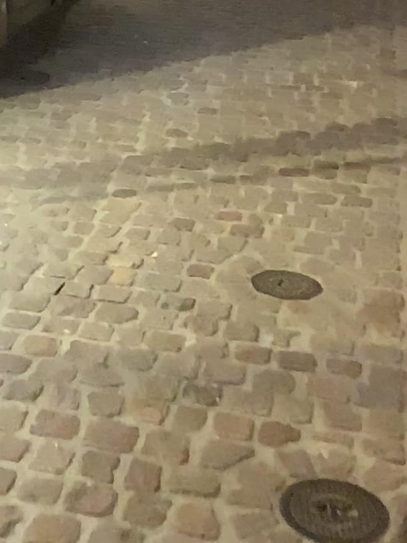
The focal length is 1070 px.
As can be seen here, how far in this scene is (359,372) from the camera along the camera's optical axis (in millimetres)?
2606

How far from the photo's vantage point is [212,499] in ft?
7.02

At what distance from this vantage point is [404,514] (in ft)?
7.03

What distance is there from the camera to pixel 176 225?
3.34m

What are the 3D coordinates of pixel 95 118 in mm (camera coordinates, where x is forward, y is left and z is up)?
(4332, 440, 622)

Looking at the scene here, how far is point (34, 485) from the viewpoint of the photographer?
7.01 feet

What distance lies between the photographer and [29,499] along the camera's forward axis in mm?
2095

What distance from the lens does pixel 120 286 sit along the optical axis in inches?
116

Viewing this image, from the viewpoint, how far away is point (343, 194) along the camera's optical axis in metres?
3.60

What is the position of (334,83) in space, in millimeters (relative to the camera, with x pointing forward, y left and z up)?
(4873, -590, 853)

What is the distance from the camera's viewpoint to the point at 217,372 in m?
2.57

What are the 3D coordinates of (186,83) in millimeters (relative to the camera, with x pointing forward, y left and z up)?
(4847, 74, 856)
